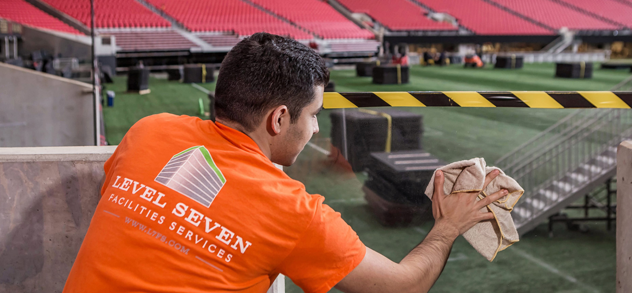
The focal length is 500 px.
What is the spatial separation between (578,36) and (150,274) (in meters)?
37.8

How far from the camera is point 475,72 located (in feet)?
78.0

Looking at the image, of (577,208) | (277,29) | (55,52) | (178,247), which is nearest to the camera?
(178,247)

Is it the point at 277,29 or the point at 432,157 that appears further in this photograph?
the point at 277,29

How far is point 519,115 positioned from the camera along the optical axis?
2.84 meters

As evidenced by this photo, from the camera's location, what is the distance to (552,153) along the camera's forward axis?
6.01 meters

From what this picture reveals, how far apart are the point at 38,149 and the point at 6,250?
0.45m

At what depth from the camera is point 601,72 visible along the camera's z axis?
75.6ft

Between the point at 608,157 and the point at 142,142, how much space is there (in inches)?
226

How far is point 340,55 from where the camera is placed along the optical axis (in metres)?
28.3

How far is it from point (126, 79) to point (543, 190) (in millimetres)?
18467

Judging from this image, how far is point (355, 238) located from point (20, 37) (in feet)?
68.3

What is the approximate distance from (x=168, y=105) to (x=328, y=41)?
1758cm

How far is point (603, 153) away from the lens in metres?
5.81

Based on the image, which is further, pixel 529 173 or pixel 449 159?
pixel 529 173

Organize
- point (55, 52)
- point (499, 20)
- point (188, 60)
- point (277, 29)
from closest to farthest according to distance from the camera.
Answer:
point (55, 52), point (188, 60), point (277, 29), point (499, 20)

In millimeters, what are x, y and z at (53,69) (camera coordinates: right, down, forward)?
(-5879, -1733, 11180)

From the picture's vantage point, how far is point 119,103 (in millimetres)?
13766

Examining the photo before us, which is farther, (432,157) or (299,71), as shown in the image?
(432,157)

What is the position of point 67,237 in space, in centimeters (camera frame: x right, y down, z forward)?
(-108, 40, 217)

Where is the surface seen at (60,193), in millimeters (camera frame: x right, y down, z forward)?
(-1085, 199, 2123)

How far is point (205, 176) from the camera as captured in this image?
133 cm

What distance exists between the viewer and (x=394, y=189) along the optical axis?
2.31 metres
